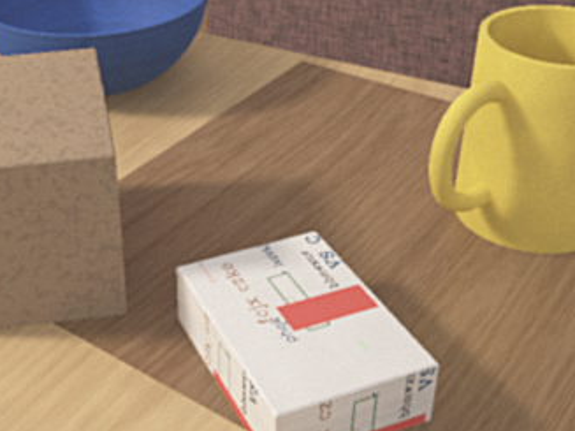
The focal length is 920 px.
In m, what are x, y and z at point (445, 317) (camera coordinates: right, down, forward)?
(0.069, 0.045, 0.426)

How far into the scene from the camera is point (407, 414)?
0.36 meters

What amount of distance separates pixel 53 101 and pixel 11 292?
0.09 meters

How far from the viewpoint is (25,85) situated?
1.372 feet

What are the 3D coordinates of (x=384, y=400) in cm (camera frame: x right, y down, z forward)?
(3.5, 6.8, 35.3)

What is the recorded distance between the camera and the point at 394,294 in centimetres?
43.7

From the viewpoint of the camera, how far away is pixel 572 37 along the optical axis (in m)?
0.48

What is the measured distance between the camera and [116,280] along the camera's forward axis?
0.40 metres

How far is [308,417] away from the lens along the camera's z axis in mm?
338

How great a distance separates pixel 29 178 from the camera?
14.33 inches

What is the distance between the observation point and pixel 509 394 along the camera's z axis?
38.8cm

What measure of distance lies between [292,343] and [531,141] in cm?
15.7

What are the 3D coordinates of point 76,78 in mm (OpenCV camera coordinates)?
(-99, -65, 426)

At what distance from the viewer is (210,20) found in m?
1.03
